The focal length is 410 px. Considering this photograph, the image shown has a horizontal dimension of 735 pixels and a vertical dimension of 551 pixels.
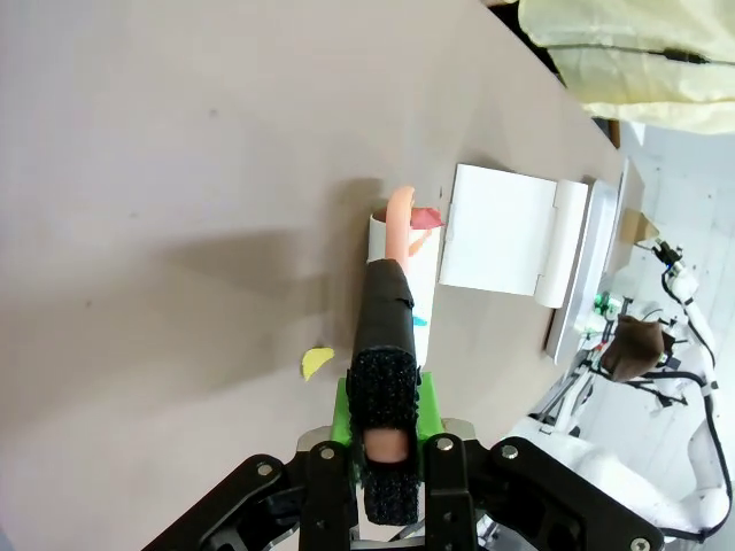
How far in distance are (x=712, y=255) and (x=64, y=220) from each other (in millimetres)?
4207

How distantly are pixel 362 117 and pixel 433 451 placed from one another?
191 mm

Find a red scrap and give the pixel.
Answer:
[427, 217]

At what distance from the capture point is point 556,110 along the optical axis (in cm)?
45.8

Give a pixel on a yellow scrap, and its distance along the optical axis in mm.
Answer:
(316, 364), 262 mm

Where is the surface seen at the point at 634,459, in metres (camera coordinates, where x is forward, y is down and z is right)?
(3.401, 1.642, 2.616)

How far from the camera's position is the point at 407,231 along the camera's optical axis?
0.721ft

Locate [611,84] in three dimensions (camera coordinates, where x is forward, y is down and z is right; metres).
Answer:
(0.487, -0.314, 0.348)

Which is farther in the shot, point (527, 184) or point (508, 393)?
point (508, 393)

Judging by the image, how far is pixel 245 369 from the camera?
0.714 feet

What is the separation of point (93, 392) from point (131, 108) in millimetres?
122

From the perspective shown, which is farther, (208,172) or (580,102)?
(580,102)

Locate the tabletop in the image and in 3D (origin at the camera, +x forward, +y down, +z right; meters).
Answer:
(173, 173), at (0.156, -0.052, -0.085)

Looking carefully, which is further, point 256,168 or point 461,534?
point 256,168

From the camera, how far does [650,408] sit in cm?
329.2

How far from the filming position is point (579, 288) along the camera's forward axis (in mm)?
832

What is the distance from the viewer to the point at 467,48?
280 millimetres

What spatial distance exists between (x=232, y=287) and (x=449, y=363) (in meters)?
0.274

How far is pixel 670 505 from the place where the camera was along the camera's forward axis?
2.504 feet

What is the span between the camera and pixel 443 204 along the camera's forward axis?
12.53 inches

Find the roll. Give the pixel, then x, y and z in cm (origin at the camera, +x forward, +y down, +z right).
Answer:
(424, 276), at (31.9, -1.6, 3.8)
